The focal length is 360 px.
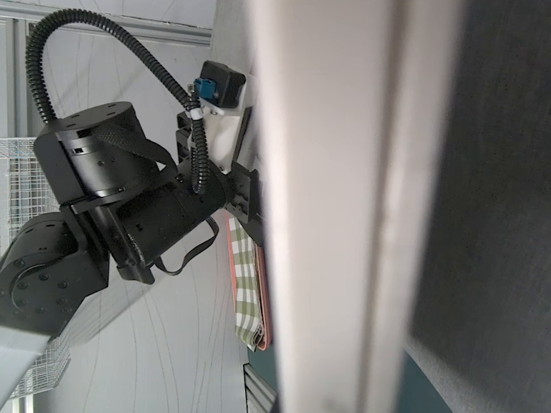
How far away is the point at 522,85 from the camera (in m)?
0.15

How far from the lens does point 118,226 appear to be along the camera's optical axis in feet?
0.98

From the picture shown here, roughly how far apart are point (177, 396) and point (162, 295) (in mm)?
209

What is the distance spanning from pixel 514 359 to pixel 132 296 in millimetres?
767

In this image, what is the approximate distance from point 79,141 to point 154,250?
0.308 ft

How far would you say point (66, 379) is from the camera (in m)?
0.77

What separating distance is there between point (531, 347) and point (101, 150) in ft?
0.97

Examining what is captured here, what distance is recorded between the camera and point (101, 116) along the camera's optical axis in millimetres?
284

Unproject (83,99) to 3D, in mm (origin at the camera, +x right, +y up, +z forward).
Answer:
(-400, 215, 807)

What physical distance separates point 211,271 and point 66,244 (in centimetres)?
58.7

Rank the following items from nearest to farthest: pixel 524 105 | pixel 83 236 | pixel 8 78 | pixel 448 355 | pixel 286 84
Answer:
pixel 286 84 < pixel 524 105 < pixel 448 355 < pixel 83 236 < pixel 8 78

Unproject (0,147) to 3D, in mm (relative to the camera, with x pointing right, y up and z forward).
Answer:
(-494, 104, 718)

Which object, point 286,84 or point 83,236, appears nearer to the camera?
point 286,84

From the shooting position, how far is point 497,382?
0.20m

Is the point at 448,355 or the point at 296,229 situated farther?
the point at 448,355

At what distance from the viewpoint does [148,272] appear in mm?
317

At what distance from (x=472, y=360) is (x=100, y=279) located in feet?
0.90

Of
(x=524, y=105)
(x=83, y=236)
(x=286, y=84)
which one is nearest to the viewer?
(x=286, y=84)

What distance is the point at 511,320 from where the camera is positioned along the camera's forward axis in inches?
7.06

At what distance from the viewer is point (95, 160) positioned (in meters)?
0.28

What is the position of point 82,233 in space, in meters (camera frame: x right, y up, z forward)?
(-0.145, -0.018, 0.297)

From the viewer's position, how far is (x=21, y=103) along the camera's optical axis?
0.75 metres

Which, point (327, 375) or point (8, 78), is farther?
point (8, 78)
